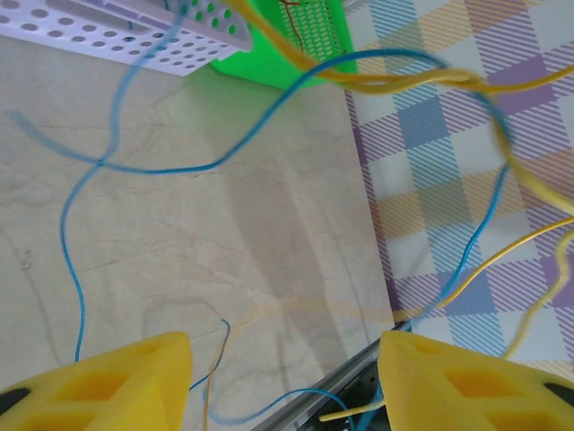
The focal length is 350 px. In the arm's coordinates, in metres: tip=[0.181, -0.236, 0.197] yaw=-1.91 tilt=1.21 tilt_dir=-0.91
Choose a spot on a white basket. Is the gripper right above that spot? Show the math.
White basket: at (114, 30)
Going straight down, the gripper lands at: (5, 371)
Gap right in the image ≈ -0.017 m, after correcting for the viewing angle (in raw pixels, the point is right of the landing spot)
Gap up in the image ≈ 0.210 m
Image right, in the arm's axes = (cos(yaw), sin(yaw)) = (cos(-1.91), sin(-1.91)) = (-0.333, -0.943)
Image up, in the arm's axes = (-sin(yaw), cos(yaw)) = (0.943, -0.333)
Move = gap right · image right + gap up · image up = -0.017 · (-0.333, -0.943) + 0.210 · (0.943, -0.333) = (0.204, -0.054) m
Goal = tip + move = (0.181, -0.236) + (0.204, -0.054) = (0.385, -0.290) m
Distance to move = √(0.204² + (-0.054)²) = 0.211 m
Lined up (within 0.02 m)? 0.211 ≥ 0.02, so no
